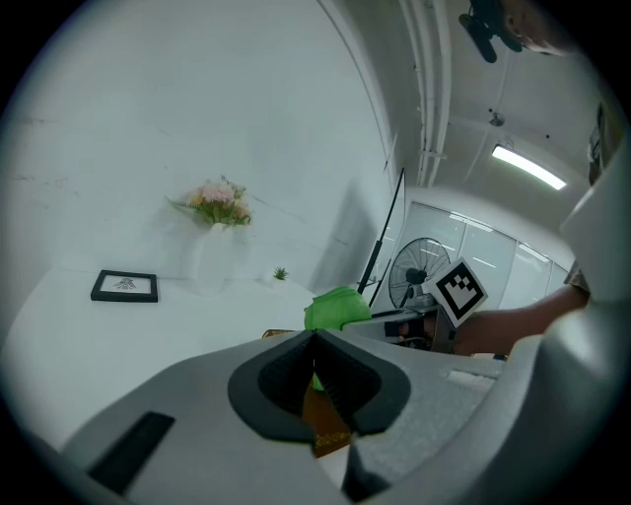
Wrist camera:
the surface at (365, 280) camera distance (mm) ... 957
camera range to the surface at (258, 197) (mm) ... 491
the surface at (213, 141) to the surface at (413, 184) dist (mm) ... 3342
